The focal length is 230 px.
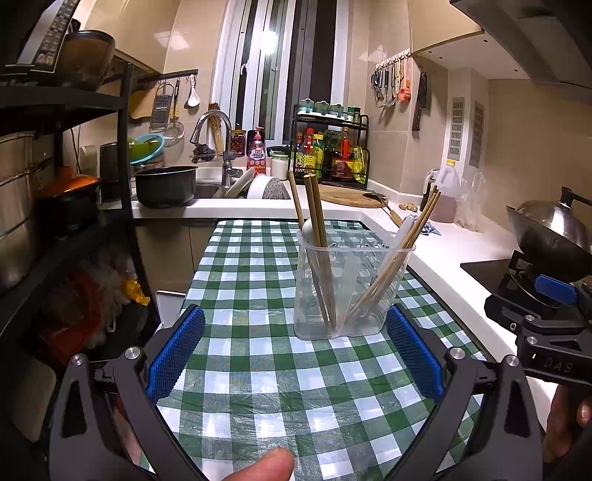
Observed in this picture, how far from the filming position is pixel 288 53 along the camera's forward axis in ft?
3.336

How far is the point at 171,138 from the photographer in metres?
1.024

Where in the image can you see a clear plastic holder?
[350,289]

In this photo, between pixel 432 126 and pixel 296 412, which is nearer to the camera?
pixel 296 412

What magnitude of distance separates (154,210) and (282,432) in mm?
719

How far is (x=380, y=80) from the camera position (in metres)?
0.891

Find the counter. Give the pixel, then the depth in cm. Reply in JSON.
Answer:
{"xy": [259, 355], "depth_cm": 27.3}

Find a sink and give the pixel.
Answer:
[207, 191]

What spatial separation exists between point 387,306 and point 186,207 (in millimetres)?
636

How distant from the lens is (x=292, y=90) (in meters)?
1.130

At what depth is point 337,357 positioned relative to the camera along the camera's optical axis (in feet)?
0.914

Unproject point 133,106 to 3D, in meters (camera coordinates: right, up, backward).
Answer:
(-0.938, 0.768, -0.878)

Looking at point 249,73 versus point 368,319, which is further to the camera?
point 249,73

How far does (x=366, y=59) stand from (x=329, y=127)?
537 millimetres

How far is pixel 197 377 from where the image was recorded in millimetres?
224

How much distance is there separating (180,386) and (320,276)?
0.727 ft

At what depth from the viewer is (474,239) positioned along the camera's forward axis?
623 mm

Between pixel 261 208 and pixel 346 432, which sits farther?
pixel 261 208

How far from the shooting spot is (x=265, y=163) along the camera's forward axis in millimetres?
1151

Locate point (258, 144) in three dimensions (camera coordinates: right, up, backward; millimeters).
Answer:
(-199, 498, -1097)
